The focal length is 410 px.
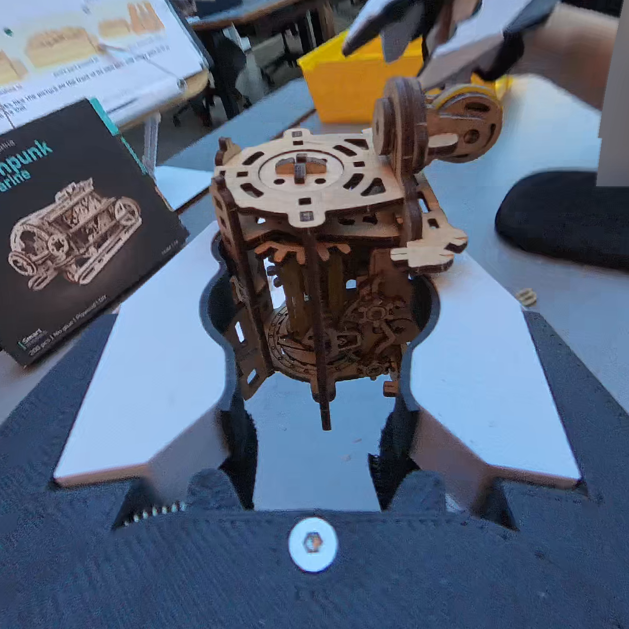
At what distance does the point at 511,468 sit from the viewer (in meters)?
0.065

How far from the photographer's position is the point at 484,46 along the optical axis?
0.212 metres

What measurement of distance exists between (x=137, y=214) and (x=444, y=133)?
39.2cm

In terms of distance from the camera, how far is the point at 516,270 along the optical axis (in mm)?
334

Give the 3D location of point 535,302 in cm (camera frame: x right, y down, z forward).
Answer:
(16.7, -1.2, 30.8)

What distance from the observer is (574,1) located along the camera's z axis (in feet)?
5.398

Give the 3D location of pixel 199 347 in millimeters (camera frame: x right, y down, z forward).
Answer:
(-23, 6, 85)

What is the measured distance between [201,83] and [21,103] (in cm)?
21.1

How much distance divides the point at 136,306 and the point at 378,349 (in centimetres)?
7.2

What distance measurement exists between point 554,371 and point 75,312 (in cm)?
41.7

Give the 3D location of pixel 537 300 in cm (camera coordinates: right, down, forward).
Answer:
(16.9, -1.3, 30.9)

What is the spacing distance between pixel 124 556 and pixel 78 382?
1.43 inches

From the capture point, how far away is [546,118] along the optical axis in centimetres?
50.1

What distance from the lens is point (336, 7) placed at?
295.5 centimetres

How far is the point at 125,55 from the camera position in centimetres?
44.9

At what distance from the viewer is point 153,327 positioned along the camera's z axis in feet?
0.296

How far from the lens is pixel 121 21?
44.3cm
